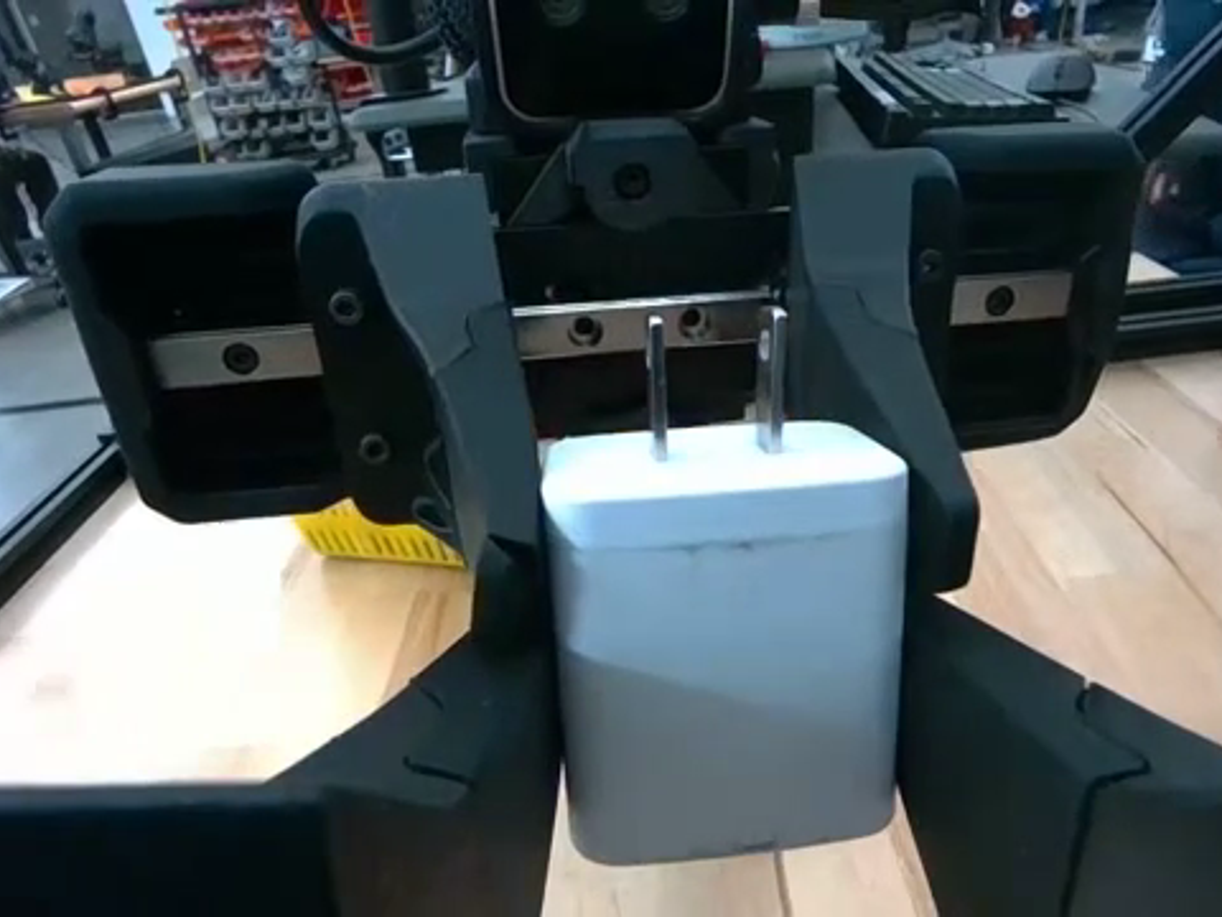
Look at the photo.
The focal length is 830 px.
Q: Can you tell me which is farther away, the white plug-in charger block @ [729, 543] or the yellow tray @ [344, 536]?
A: the yellow tray
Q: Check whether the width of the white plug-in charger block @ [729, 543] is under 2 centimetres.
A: no
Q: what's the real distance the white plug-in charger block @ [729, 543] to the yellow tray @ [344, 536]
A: around 34.6 centimetres
